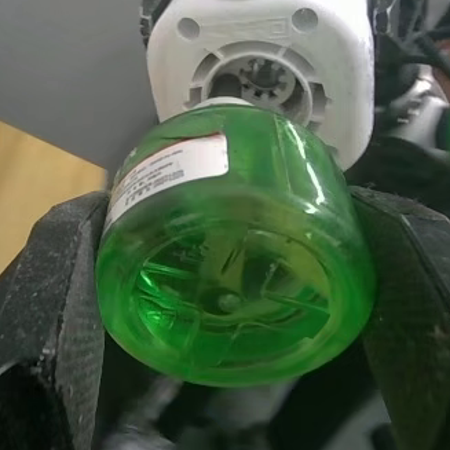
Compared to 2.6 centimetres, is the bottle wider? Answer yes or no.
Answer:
yes
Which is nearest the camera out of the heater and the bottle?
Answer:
bottle
